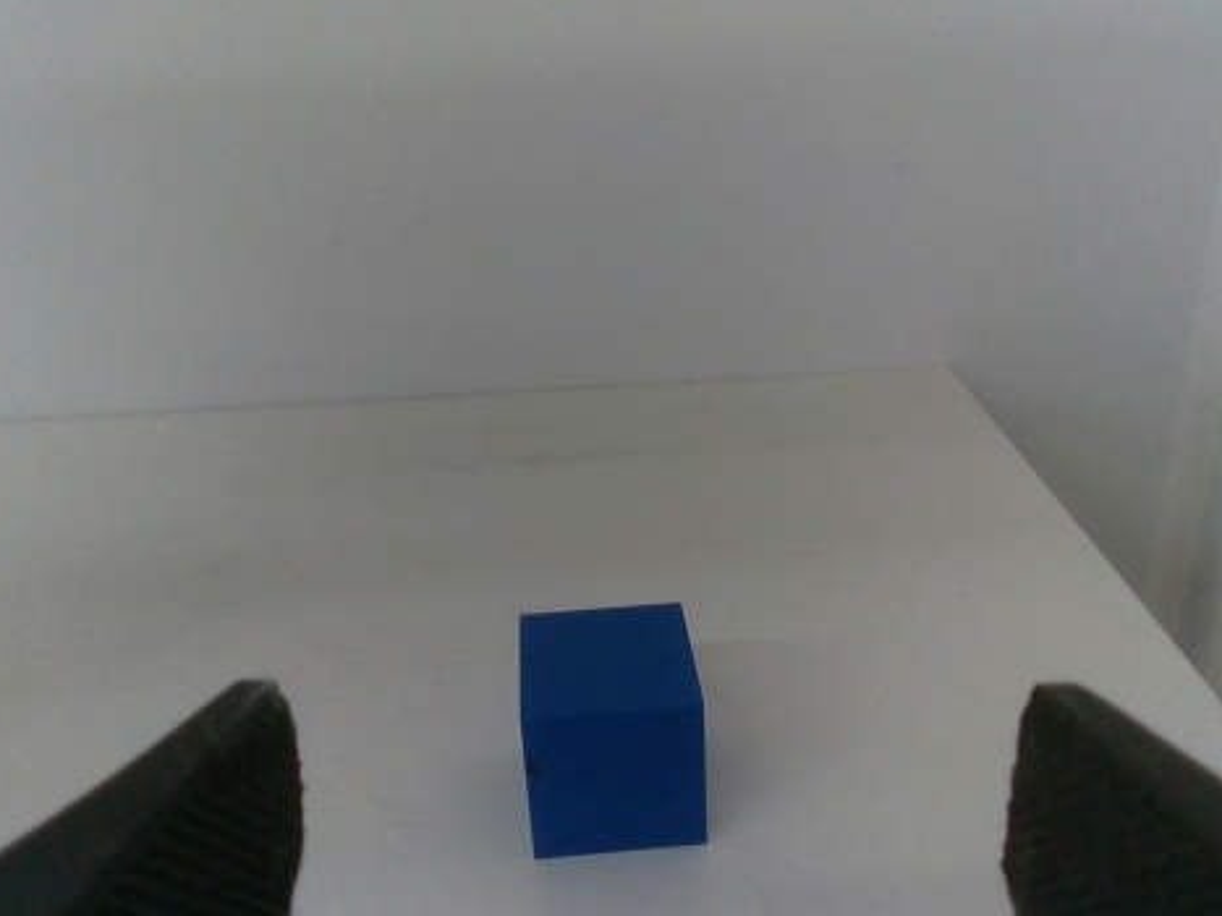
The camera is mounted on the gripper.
Check whether the width of the blue cube is under 100mm. Return a boolean. -> true
How long is the blue cube, in mm? -> about 69mm
Depth reading at the blue cube, in mm? -> about 314mm
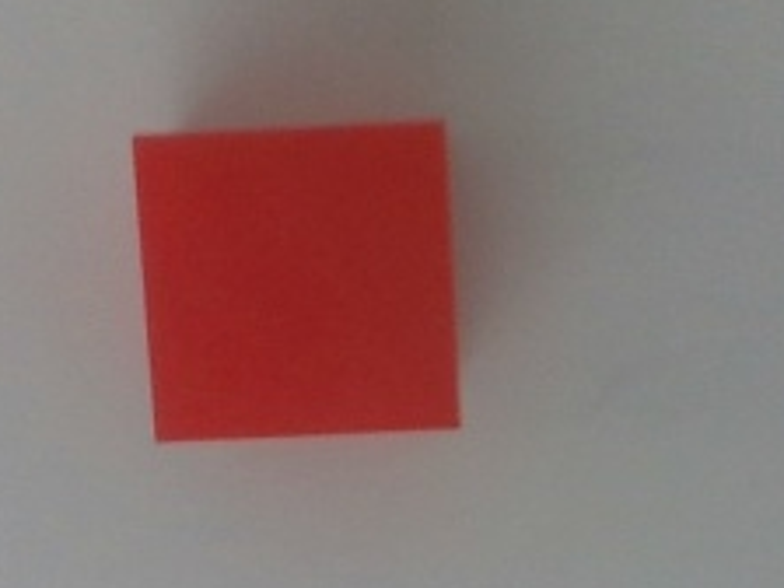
Check whether the width of the red cube is under 20mm. Return a boolean. -> false
Depth reading at the red cube, in mm? -> about 245mm
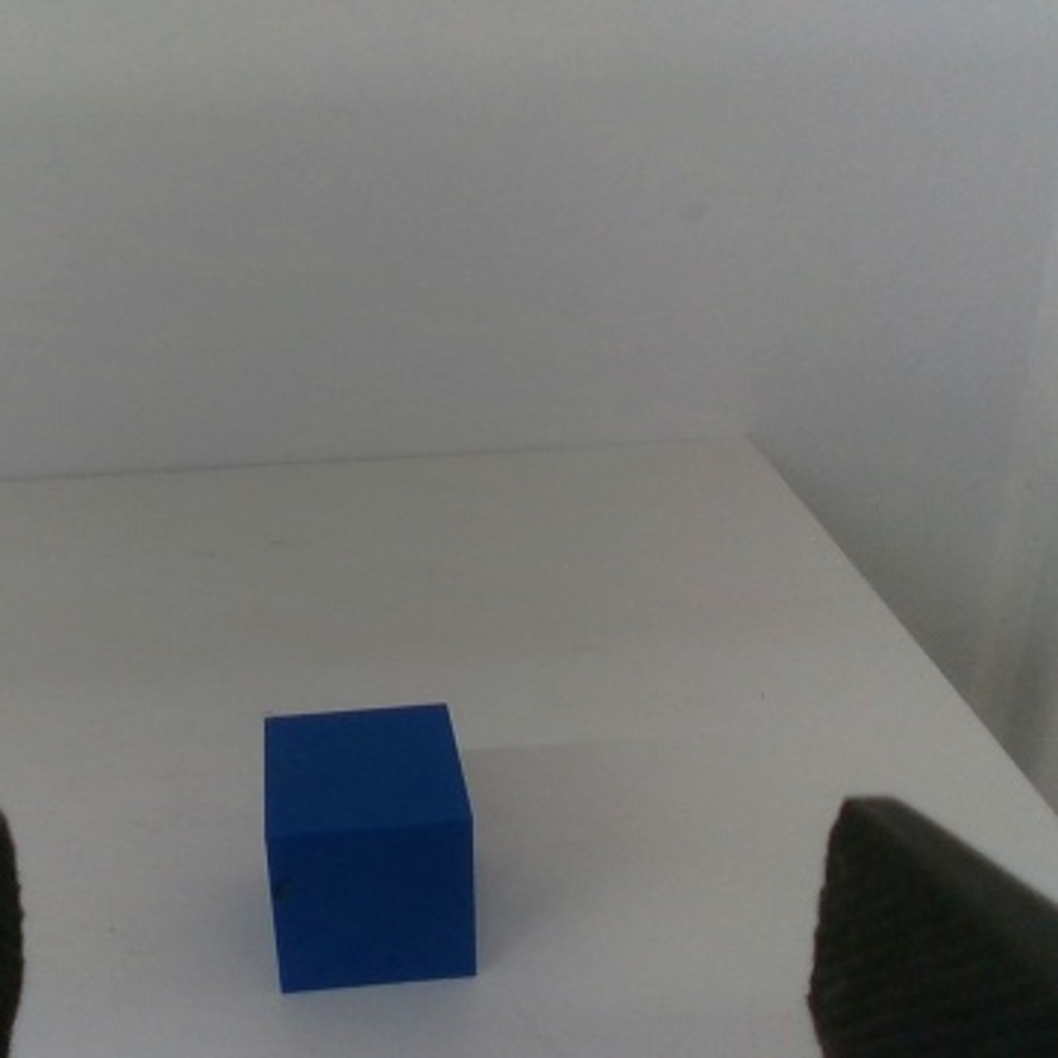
Depth reading at the blue cube, in mm? -> about 313mm
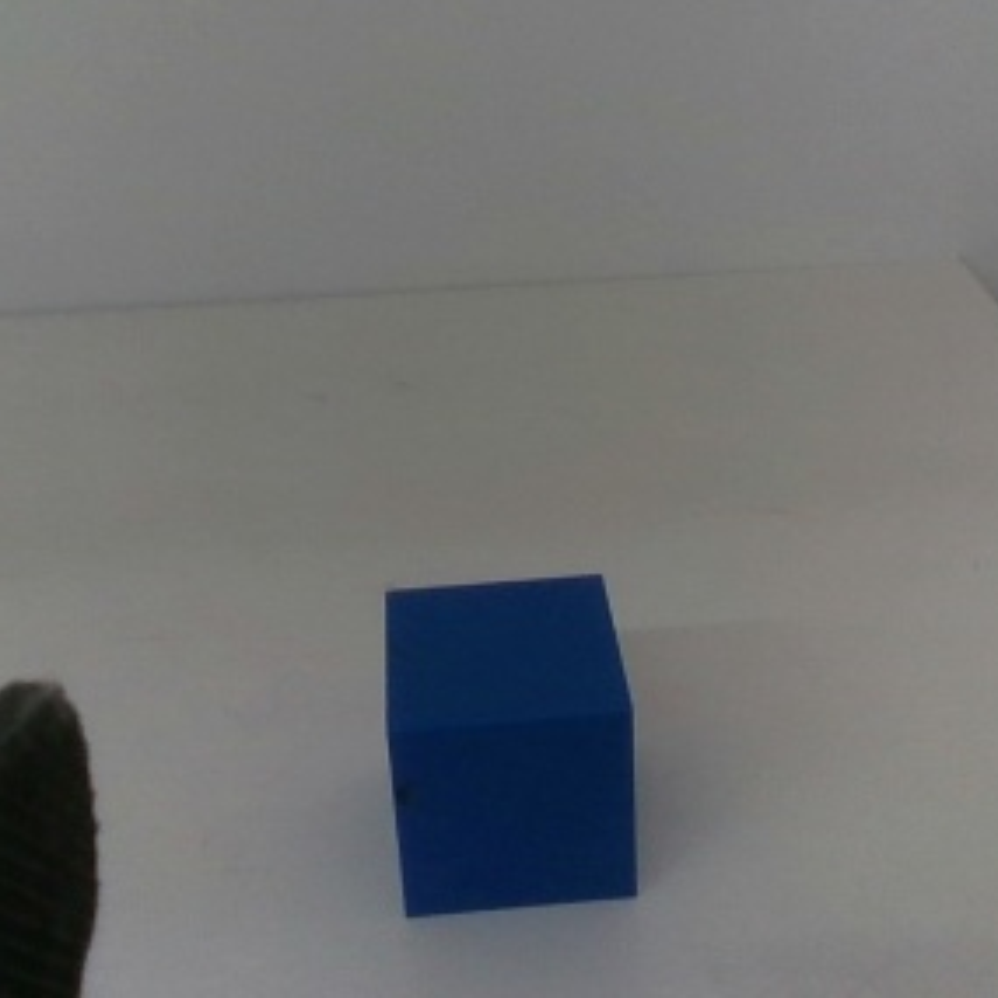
Depth reading at the blue cube, in mm? -> about 314mm
